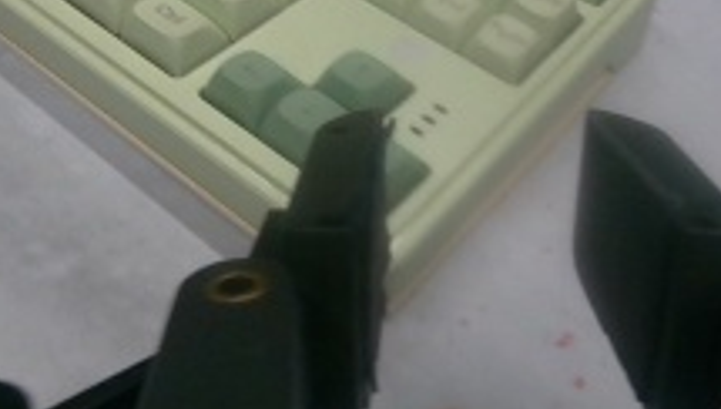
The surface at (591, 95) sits 22.2 centimetres from the camera.
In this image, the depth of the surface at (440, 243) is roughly 17.6 centimetres.
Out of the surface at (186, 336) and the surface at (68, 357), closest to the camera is the surface at (186, 336).
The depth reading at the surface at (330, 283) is 7.9 centimetres.
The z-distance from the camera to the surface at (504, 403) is 16.4 centimetres.
